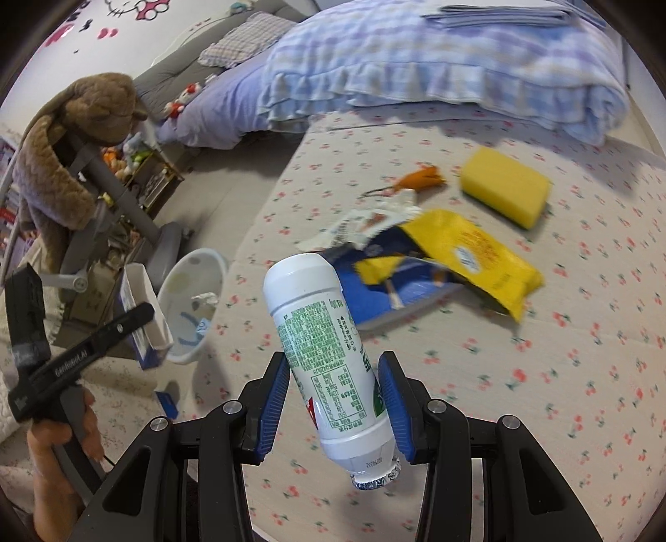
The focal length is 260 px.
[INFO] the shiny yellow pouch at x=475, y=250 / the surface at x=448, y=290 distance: 39 millimetres
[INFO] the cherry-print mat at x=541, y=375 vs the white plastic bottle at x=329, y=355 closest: the white plastic bottle
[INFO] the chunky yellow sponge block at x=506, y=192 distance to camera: 180 millimetres
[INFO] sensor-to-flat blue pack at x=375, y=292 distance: 206 millimetres
